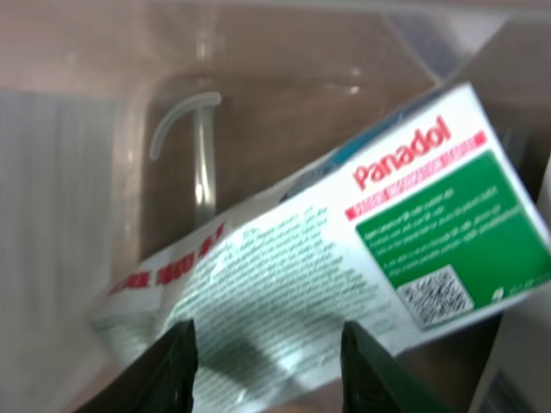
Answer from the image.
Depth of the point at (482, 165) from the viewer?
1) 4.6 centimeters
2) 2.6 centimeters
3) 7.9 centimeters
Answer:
3)
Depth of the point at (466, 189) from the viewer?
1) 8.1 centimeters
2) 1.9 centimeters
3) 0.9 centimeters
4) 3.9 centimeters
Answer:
1)
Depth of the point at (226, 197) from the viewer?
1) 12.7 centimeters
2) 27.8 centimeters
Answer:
1)
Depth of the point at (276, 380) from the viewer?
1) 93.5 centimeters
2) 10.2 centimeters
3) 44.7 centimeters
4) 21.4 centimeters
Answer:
2)
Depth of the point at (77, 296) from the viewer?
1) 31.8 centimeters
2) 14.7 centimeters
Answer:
2)
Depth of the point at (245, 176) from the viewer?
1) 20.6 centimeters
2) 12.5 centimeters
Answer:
2)
